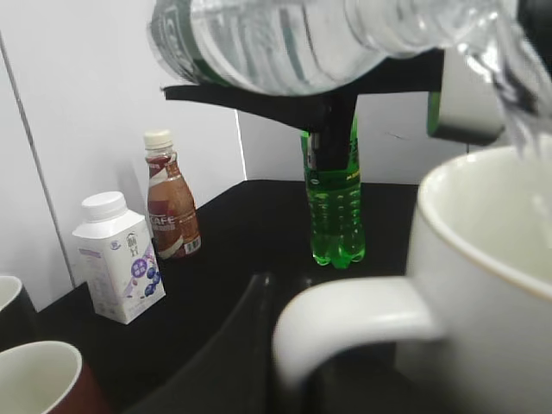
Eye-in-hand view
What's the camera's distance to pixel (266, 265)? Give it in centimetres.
About 51.3 centimeters
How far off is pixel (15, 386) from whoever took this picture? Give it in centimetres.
About 26.5 centimeters
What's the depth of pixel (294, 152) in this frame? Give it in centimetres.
About 80.6 centimeters
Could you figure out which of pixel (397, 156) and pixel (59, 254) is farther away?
Pixel (397, 156)
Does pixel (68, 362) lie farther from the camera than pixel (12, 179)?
No
